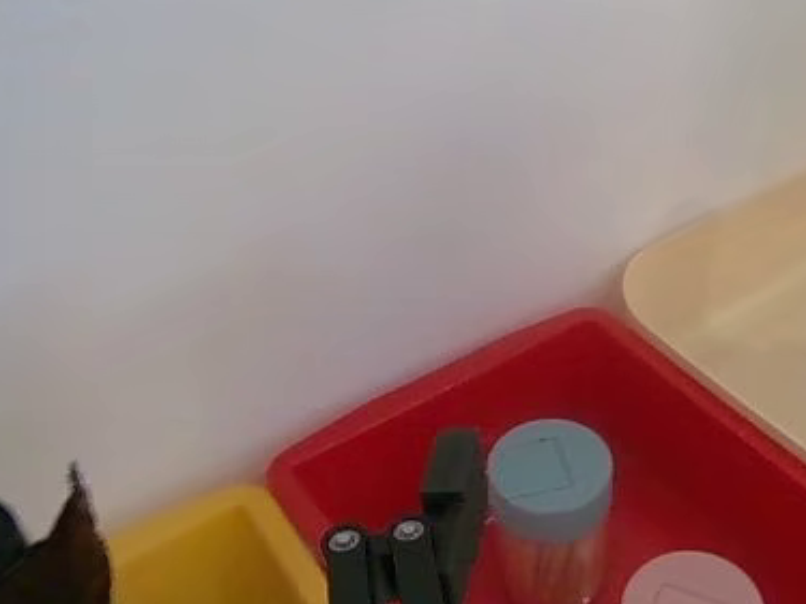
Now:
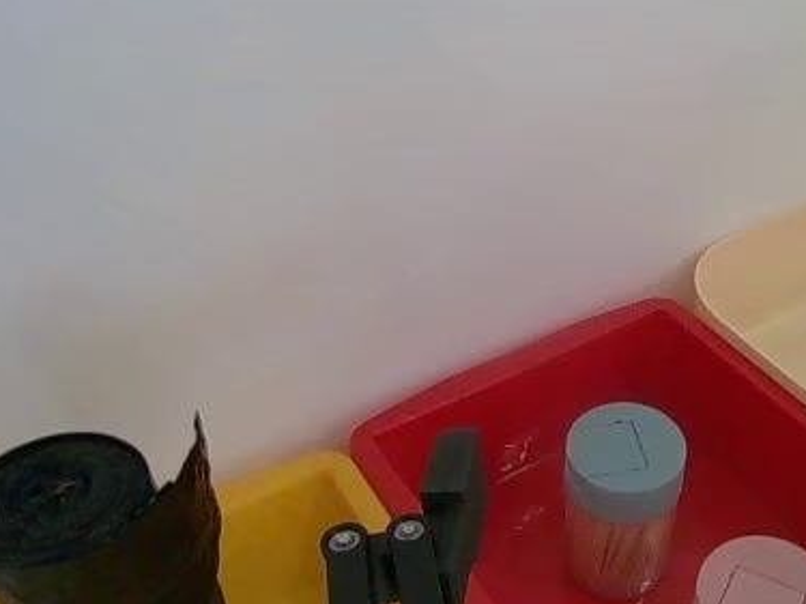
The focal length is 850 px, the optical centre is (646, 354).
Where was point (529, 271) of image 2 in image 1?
[448, 289]
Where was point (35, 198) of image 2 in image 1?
out of view
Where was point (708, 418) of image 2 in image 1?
[640, 427]
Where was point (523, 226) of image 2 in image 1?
[437, 243]
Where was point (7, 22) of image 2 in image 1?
out of view
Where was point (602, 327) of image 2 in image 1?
[528, 341]
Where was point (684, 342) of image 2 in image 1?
[612, 353]
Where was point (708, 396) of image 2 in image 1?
[638, 406]
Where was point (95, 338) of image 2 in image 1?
out of view
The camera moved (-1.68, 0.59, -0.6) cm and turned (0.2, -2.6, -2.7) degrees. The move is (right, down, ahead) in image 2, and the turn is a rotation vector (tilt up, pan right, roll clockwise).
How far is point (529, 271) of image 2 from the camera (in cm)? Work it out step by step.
Same point in image 1: (448, 289)
Lens distortion: small
Without the rotation = (448, 289) rotated by (-0.2, 2.6, 2.7) degrees = (491, 284)
Disparity in x = 491 - 529 = -38 px
Pixels from centre = 491 - 646 = -155 px
Depth = (focal length × move right - pixels from centre × move ahead) / disparity = (850 × (-1.68) - (-155) × (-0.6)) / (-38) = (-1428 - 93) / (-38) = -1521 / (-38) = 40.0 cm
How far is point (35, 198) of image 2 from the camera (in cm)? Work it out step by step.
Same point in image 1: out of view, so can't triangulate
Estimated depth ≈ 25.1 cm
